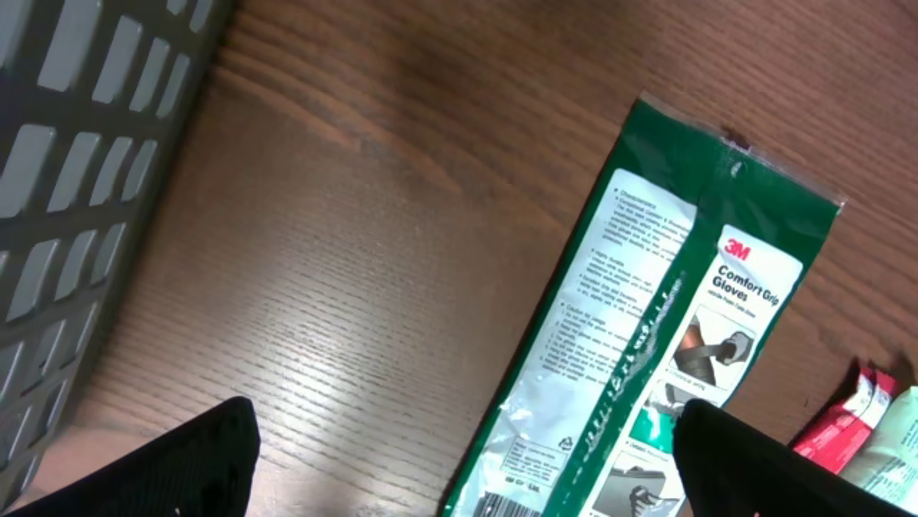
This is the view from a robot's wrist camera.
Along the camera's depth axis, is the long green pack closer or farther than the gray basket located at (103,58)?
A. closer
B. farther
B.
The gripper stays where it is. In which sideways direction in the picture should the gray basket located at (103,58) be moved to line up with it?
A. right
B. left
A.
is the gripper left of the long green pack?
A. Yes
B. No
A.
In which vertical direction, as seen in the image, should the gripper move to get closer to the gray basket located at (103,58)?
A. up
B. down
A.
